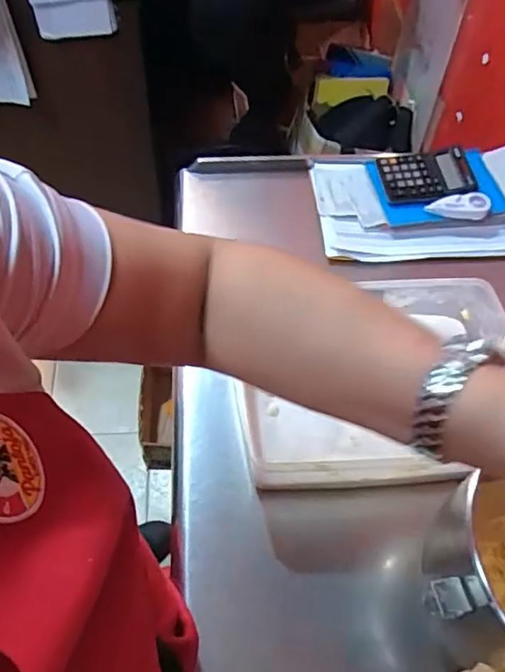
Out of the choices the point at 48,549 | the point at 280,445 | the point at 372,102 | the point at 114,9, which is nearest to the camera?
the point at 48,549

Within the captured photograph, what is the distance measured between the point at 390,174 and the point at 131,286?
713mm

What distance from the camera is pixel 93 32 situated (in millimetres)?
1169

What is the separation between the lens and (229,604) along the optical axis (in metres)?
0.577

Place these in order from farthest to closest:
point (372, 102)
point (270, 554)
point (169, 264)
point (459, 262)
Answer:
point (372, 102) → point (459, 262) → point (270, 554) → point (169, 264)

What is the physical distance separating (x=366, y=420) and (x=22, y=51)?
1.156 metres

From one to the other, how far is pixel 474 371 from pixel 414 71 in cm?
138.3

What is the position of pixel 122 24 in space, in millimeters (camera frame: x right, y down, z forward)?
(-265, -617, 1164)

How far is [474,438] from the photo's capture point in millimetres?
261

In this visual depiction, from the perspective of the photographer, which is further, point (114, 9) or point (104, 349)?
point (114, 9)

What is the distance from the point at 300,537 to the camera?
0.612 metres

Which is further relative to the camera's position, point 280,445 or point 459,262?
point 459,262

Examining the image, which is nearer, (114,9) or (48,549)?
(48,549)

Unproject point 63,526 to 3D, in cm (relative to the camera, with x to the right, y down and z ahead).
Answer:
(-8.8, 8.9, 23.9)

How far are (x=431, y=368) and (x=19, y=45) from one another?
117.8cm

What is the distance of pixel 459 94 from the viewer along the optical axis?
4.155 feet

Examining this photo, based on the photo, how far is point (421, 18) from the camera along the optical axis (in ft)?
4.783

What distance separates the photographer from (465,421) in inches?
10.28

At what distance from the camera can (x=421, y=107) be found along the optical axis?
4.853 ft

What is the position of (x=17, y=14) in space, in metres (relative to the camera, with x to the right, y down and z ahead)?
(-0.463, -0.620, 1.122)

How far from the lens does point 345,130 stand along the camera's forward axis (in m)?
1.537

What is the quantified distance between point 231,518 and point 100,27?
3.380 ft

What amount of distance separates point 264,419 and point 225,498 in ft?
0.359
